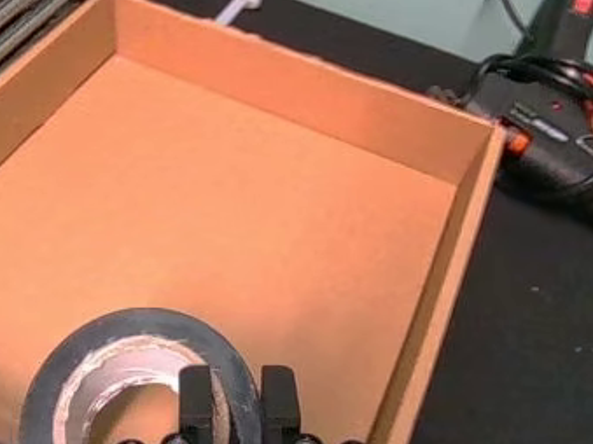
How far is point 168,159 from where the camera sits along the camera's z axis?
1.052ft

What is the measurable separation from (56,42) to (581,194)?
9.73 inches

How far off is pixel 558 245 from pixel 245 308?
14.7 cm

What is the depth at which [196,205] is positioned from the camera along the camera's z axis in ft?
1.005

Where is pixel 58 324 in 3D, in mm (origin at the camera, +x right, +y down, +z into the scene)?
(-91, 39, 259)

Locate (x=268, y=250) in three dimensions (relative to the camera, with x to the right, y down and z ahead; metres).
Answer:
(-0.013, 0.012, 0.297)

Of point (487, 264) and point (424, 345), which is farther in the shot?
point (487, 264)

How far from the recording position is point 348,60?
1.288ft

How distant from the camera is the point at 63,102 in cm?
33.4

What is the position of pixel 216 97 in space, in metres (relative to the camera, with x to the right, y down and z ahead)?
(-0.042, -0.065, 0.353)

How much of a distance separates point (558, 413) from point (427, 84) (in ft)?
0.619

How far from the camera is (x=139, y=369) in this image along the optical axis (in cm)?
19.2

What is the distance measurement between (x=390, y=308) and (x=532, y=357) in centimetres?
5.7

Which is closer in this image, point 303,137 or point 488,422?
point 488,422

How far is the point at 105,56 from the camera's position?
35.5 centimetres

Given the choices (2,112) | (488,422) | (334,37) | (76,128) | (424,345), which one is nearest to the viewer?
(424,345)

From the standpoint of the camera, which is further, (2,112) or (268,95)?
(268,95)

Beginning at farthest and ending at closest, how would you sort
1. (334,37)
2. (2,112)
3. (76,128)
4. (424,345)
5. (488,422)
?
(334,37)
(76,128)
(2,112)
(488,422)
(424,345)

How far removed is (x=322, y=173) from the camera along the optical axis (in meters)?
0.330

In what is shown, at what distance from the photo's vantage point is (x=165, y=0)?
405mm

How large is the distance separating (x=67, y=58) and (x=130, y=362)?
0.625 ft

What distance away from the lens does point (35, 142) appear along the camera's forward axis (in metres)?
0.315

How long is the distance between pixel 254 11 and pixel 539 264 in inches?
8.56
